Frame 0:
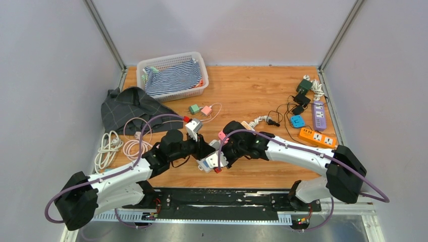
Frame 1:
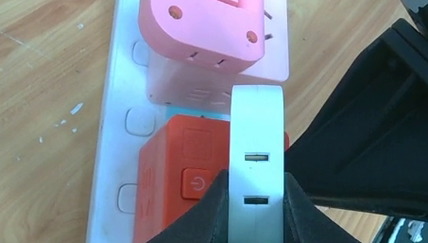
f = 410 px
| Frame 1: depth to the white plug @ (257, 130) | 0.122 m |
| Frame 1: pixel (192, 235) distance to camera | 0.088 m |
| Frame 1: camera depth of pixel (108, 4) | 0.278 m |
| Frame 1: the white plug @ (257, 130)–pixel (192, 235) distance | 0.044 m |
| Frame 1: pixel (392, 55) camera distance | 0.145 m |
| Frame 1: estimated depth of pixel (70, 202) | 0.235 m |
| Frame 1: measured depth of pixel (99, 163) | 0.215 m |
